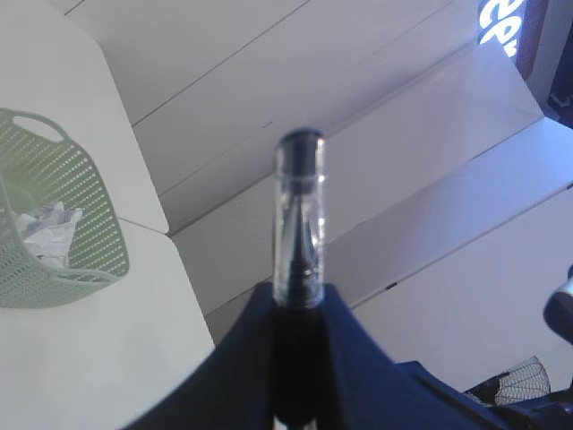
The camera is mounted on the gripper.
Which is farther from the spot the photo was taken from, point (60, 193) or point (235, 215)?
point (235, 215)
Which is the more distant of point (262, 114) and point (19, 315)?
point (262, 114)
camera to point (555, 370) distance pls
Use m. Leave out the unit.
1.60
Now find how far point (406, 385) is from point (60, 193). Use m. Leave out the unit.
0.60
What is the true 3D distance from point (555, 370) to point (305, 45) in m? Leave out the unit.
1.45
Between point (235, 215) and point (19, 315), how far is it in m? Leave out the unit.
1.55
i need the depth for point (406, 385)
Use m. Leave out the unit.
0.07
